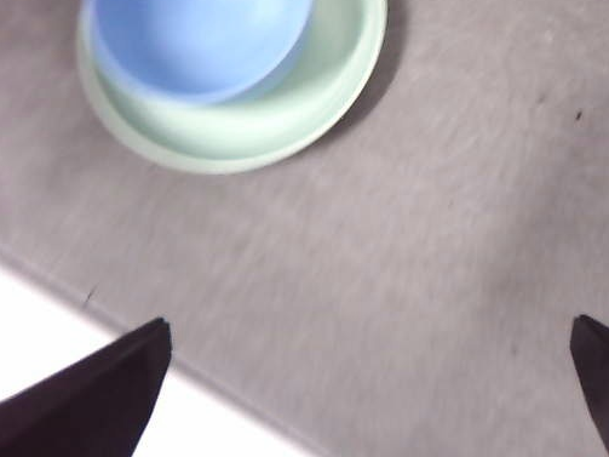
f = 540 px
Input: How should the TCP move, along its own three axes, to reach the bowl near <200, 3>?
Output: Left by 114 millimeters; up by 64 millimeters; forward by 288 millimeters
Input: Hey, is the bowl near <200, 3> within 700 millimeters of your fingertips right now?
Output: Yes
